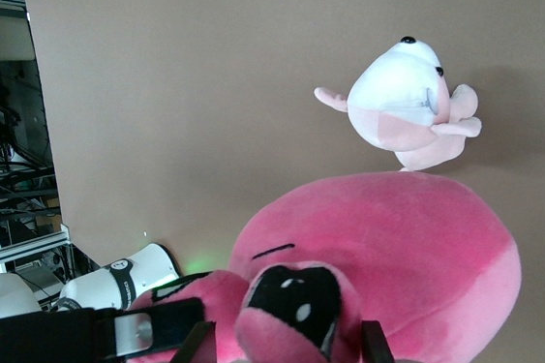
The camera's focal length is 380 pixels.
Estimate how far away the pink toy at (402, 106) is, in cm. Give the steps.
True size ≈ 10.0 cm
Endpoints: (368, 141), (441, 67)
Size in pixels = sqrt((441 - 368)^2 + (141 - 67)^2) = 104 px
Depth = focal length * true size / size in pixels = 380 * 10.0 / 104 = 36.5 cm
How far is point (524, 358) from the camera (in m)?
0.51
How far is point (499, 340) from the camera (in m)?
0.52
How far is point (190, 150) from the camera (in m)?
0.83
